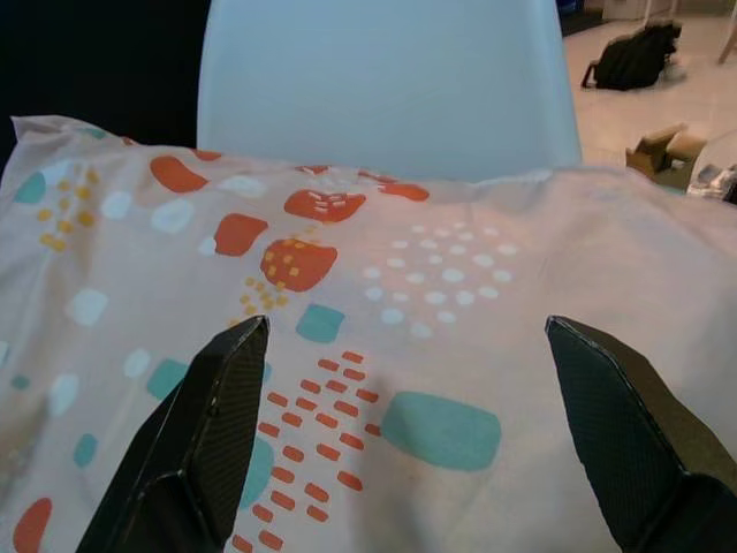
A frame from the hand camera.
Prompt: what depth is the point at (x=28, y=334) at
Response: 21.6 centimetres

Prompt: What depth would a depth sensor at the camera report for the point at (x=171, y=289)?
Response: 21.1 centimetres

Prompt: What's the distance to the point at (x=310, y=365) from the camera position?
Response: 17.5 centimetres

